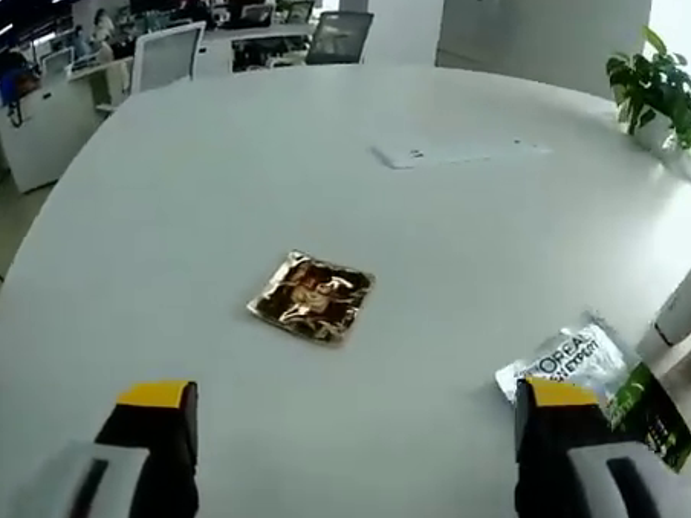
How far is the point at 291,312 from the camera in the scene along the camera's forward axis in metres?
0.195

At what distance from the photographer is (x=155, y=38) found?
0.941m

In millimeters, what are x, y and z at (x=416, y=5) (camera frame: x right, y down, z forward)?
(567, -2084, 2007)

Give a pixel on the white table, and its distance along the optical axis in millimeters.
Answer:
(476, 222), 269 millimeters

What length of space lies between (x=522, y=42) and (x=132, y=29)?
16.159 ft

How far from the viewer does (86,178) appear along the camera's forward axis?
0.318 meters

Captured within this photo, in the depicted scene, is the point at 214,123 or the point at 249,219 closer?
the point at 249,219

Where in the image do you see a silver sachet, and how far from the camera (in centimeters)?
(566,362), 16.2 centimeters

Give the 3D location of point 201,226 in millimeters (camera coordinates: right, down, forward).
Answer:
(-123, -26, 253)

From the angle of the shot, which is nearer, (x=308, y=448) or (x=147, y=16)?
(x=308, y=448)

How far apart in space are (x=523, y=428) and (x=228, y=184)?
1.012 feet

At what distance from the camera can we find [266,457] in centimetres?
13.3

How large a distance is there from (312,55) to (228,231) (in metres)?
2.009

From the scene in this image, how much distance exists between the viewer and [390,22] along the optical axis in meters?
2.080

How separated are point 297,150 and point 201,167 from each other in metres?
0.114

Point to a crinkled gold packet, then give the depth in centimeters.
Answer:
[311,297], 20.5 centimeters

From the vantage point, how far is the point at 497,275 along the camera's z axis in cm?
22.3

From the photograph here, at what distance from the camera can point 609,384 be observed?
0.476 feet

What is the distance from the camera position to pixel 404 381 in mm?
166

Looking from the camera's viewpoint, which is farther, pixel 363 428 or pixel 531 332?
pixel 531 332
